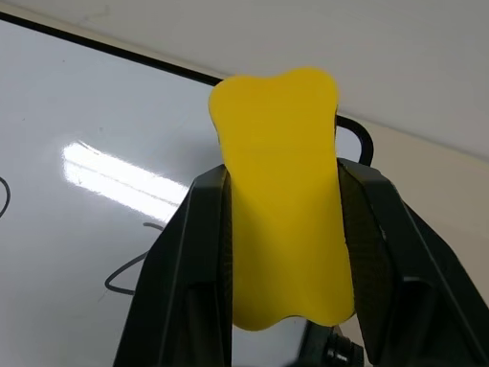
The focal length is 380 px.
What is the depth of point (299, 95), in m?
0.106
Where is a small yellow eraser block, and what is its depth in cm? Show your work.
Pixel: (280, 200)
Opposite edges: (271, 77), (295, 316)
Size in the image = sqrt((295 - 271)^2 + (316 - 77)^2) = 240 px
True size: about 6.3 cm
Depth = focal length * true size / size in the image = 380 * 6.3 / 240 = 10.0 cm
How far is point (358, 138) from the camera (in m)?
0.175
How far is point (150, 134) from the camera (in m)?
0.170
